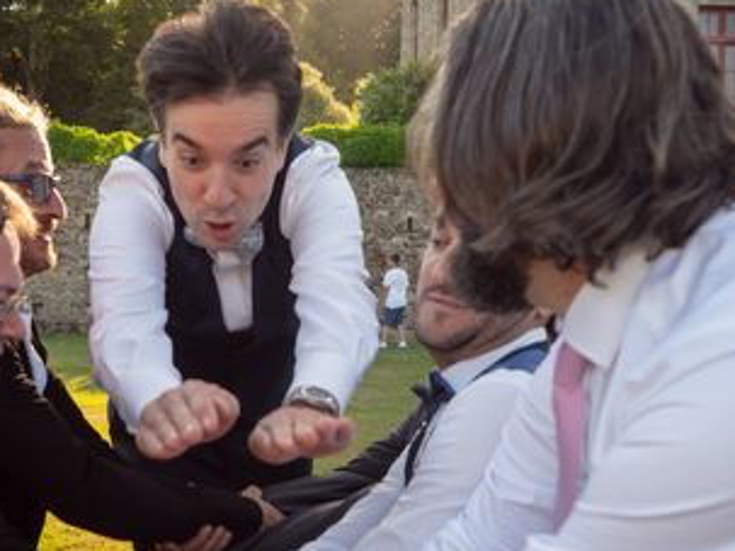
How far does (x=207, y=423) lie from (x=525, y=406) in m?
0.98

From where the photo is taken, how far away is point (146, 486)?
377cm

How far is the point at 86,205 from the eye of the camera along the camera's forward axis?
28.8m

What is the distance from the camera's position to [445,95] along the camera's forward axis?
7.21 feet

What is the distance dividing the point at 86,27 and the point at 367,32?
26930 millimetres

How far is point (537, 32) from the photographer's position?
207cm

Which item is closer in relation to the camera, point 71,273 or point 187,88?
point 187,88

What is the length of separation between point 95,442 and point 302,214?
1.04m

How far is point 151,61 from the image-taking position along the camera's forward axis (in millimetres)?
4107

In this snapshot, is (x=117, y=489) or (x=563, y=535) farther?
(x=117, y=489)

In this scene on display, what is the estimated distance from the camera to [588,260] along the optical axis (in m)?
2.09

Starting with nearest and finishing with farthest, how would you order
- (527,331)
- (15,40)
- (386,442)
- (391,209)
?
(527,331)
(386,442)
(391,209)
(15,40)

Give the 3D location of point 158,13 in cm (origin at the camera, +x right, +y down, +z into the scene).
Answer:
(-597, -750, 3849)

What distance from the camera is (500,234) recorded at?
2.11 metres

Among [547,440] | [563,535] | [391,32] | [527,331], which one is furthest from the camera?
[391,32]

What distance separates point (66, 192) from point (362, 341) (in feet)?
83.6

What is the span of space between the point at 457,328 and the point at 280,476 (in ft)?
5.03

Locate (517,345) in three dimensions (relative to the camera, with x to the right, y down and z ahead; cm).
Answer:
(36, 17, 332)

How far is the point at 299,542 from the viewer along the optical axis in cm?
365

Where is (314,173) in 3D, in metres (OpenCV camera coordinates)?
(-0.18, -0.33, 4.42)

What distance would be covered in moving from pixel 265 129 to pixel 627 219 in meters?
2.26

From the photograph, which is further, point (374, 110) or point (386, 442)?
point (374, 110)

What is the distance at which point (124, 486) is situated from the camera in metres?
3.72
